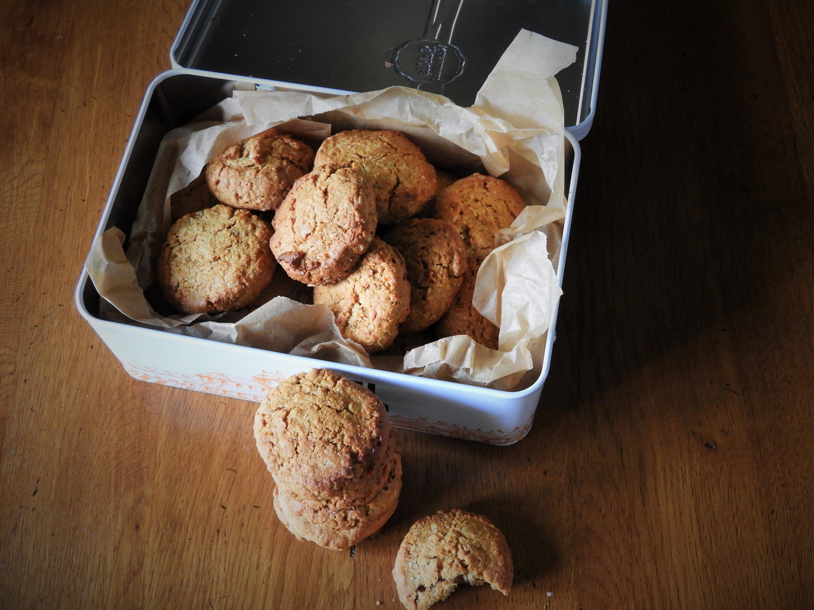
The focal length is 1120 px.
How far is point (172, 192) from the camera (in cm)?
53.0
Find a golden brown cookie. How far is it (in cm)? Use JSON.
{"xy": [321, 433], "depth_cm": 45.5}
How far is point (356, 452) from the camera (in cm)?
45.2
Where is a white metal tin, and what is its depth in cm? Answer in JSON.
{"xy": [274, 366], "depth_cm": 48.2}
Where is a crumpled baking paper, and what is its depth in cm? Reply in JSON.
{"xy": [448, 140], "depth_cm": 54.1}
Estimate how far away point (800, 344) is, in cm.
55.9
